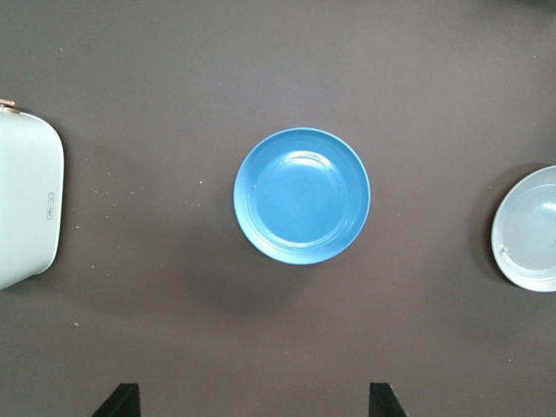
Where's the toaster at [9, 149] relative to the claw, left or right?

left

What move in the gripper's own frame would carry the fingertips to the blue plate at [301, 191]?

3.9cm to the right, 10.2cm up, 42.7cm forward

The toaster relative to the end effector axis, up/down, as seen from the wrist camera?

14.4cm up

Compute the distance along the gripper's forward axis from the finger tips to the toaster.

28.3cm

